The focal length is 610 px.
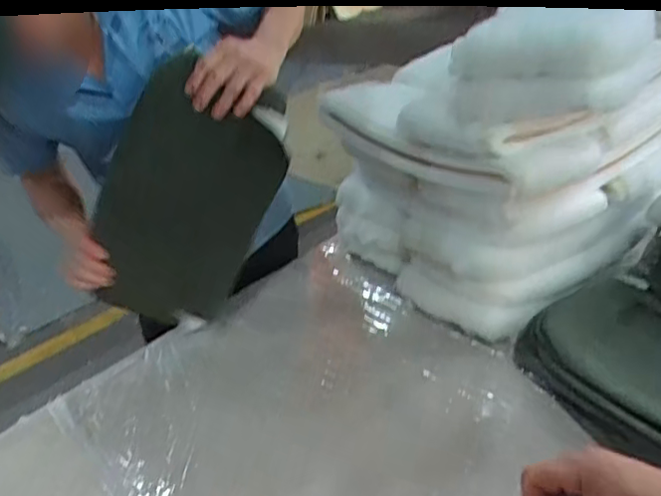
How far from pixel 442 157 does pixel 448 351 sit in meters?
0.305

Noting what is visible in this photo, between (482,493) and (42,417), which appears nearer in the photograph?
(482,493)

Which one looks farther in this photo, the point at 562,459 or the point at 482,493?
the point at 482,493

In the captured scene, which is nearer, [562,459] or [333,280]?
[562,459]

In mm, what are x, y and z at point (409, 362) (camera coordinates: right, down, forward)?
(126, 182, 978)

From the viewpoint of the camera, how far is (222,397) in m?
0.940

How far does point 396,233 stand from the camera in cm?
107.4

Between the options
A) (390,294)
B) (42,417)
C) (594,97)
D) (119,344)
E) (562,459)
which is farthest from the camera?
(119,344)

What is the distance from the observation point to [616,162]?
3.041 ft

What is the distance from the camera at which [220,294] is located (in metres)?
1.127

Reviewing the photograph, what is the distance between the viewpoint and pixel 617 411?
0.752m

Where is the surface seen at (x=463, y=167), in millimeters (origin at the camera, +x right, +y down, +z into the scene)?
(184, -111, 849)

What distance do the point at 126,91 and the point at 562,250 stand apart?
0.720 meters

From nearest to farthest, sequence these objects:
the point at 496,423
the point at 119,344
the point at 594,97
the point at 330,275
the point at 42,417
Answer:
1. the point at 594,97
2. the point at 496,423
3. the point at 42,417
4. the point at 330,275
5. the point at 119,344

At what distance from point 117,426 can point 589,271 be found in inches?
30.22

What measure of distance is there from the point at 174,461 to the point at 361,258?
0.534 metres

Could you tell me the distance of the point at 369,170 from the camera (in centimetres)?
102.3

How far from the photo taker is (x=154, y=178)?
95.4cm

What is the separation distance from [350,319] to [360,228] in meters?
0.172

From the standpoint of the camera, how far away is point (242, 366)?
99.3 cm

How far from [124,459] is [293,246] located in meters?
0.563

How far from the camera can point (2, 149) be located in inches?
42.88

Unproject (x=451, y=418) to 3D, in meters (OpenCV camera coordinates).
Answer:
(0.170, 0.240, 0.863)
